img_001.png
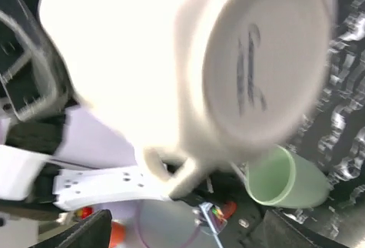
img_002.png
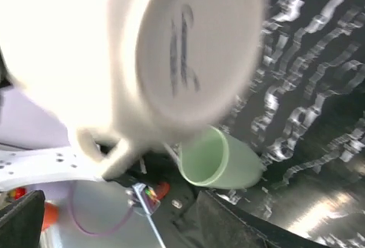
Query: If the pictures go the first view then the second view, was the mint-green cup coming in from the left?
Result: no
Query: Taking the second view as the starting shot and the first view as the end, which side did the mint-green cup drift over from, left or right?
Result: left
